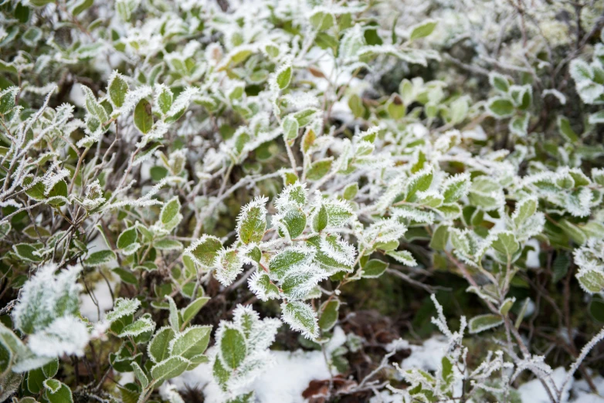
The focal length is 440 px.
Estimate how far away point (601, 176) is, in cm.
29.6
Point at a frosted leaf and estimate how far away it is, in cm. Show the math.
Position in the image: (47, 298)
Edges: (15, 326), (81, 267)
Apparent span = √((81 − 15)² + (326 − 267)²) = 89 px
Physical span ≈ 3.3 cm
Distance = focal length × physical span ÷ apparent span = 440 × 3.3 ÷ 89 = 16.3 cm
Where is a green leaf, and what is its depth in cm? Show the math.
Position in the image: (252, 221)
Edges: (246, 244), (259, 198)
Apparent span = √((259 − 246)² + (244 − 198)²) = 48 px
Physical span ≈ 2.2 cm
Distance = focal length × physical span ÷ apparent span = 440 × 2.2 ÷ 48 = 20.2 cm
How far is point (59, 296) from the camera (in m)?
0.164
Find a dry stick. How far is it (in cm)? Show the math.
Position in the image: (505, 320)
Edges: (446, 251), (556, 401)
Apparent span = √((556 − 446)² + (401 − 251)²) = 186 px
Physical span ≈ 11.8 cm
Distance = focal length × physical span ÷ apparent span = 440 × 11.8 ÷ 186 = 27.9 cm
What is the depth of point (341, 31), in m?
0.338
